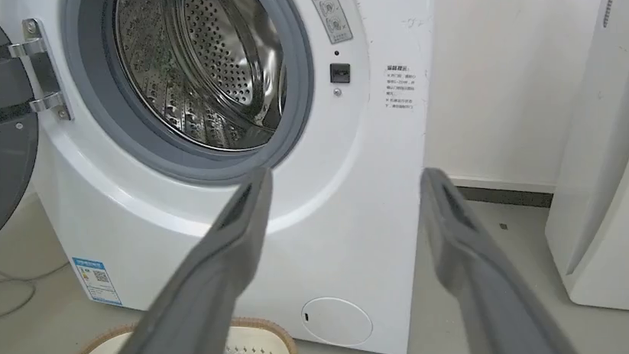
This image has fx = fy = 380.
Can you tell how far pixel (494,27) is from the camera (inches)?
It's roughly 29.5 inches from the lens.

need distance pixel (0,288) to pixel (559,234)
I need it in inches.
Roughly 47.0 inches.

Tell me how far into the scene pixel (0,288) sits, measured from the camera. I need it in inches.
About 33.5 inches.

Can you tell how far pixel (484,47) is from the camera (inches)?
It's roughly 30.5 inches from the lens.

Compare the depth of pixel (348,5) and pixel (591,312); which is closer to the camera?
Should be pixel (348,5).

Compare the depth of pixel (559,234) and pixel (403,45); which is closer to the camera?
pixel (403,45)

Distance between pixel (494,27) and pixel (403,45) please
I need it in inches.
They're about 20.6 inches apart.

